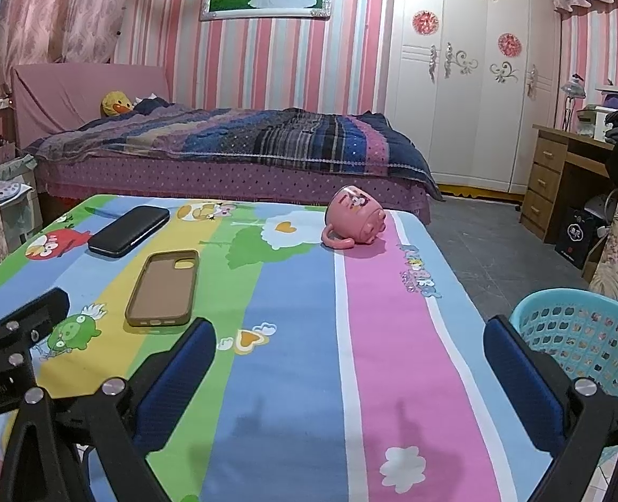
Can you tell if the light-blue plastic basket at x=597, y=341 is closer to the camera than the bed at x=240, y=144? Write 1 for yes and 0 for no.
1
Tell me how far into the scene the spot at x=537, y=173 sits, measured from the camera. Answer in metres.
1.806 m.
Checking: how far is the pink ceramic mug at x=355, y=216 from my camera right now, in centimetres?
47.3 cm.
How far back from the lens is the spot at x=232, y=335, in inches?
12.2 in.
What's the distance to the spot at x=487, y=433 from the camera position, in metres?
0.201 m.
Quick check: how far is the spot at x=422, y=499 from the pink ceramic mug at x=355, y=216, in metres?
0.380 m.
